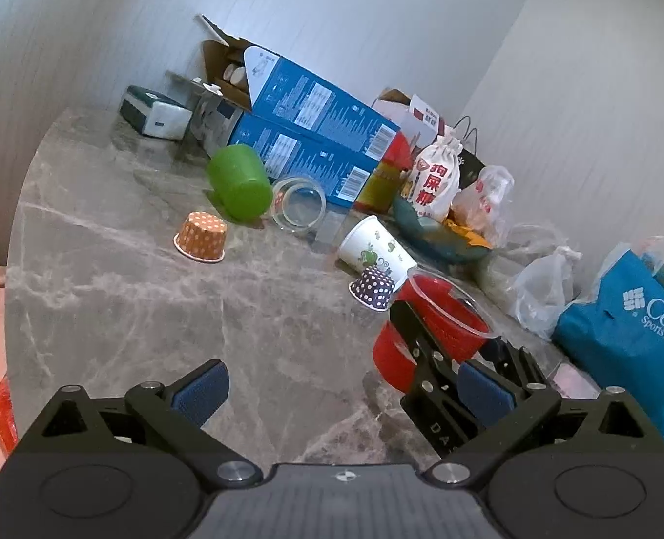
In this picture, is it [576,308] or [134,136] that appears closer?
[134,136]

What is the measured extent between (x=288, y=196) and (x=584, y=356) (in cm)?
64.8

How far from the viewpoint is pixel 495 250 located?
724 millimetres

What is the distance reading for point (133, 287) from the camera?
0.223 metres

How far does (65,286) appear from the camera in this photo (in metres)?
0.186

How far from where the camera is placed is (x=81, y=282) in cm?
19.8

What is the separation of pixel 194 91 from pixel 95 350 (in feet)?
1.950

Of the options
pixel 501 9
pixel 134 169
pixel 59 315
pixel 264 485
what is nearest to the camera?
pixel 264 485

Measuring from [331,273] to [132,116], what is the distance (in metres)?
0.475

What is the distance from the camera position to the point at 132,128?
1.752 feet

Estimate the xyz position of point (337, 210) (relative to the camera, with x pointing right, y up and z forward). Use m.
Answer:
(0.010, 0.112, 0.688)

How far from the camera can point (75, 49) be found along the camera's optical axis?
45.6 centimetres

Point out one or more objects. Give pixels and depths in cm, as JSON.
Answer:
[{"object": "marble table", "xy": [147, 305], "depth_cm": 21.7}, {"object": "upside-down orange dotted cup", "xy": [202, 235], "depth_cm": 28.9}, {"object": "purple dotted cup", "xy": [374, 287], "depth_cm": 38.0}]

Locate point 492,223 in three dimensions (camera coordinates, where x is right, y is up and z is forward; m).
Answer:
(0.331, 0.098, 0.699)

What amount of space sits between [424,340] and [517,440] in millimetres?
133

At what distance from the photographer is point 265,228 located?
0.432m

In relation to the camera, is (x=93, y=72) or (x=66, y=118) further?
(x=93, y=72)

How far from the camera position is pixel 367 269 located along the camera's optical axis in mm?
390
